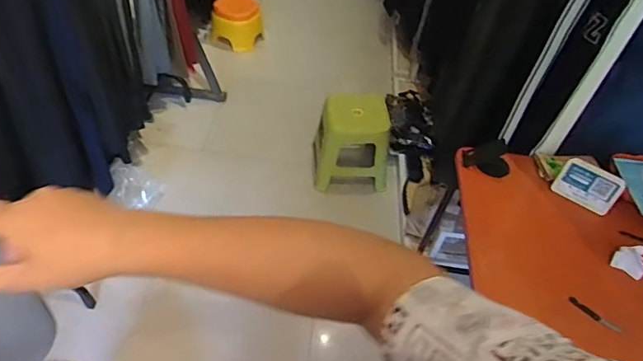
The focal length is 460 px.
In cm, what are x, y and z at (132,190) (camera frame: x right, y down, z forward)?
(-73.4, 4.0, 177.3)

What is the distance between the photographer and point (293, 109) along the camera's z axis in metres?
2.425

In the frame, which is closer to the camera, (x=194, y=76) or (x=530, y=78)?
(x=530, y=78)

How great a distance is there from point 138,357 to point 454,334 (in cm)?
138.0

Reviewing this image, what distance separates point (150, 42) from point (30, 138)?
0.690 metres

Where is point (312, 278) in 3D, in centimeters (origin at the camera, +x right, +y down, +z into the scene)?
(-0.8, 8.0, 37.2)

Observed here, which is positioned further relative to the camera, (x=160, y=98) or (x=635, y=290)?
(x=160, y=98)

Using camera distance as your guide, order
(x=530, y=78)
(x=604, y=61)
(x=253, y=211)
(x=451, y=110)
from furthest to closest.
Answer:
(x=253, y=211) → (x=451, y=110) → (x=530, y=78) → (x=604, y=61)

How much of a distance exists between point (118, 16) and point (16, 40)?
435 mm

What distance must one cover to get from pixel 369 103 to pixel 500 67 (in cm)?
61.8

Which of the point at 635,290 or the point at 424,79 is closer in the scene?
the point at 635,290

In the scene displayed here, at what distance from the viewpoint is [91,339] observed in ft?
4.735

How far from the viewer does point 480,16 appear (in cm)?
152.6

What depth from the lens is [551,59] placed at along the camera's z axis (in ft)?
3.383

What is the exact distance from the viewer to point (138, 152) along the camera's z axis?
2.046m

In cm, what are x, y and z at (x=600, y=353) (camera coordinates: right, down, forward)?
(58.8, 36.6, 96.8)

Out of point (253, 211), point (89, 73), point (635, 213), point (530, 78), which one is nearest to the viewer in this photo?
point (635, 213)

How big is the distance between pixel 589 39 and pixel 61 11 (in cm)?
118.8

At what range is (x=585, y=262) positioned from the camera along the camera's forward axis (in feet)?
3.229

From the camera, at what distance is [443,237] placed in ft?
5.145

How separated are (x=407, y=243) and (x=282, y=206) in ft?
2.085

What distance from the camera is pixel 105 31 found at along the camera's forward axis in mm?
1331

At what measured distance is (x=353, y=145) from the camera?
1.901 metres
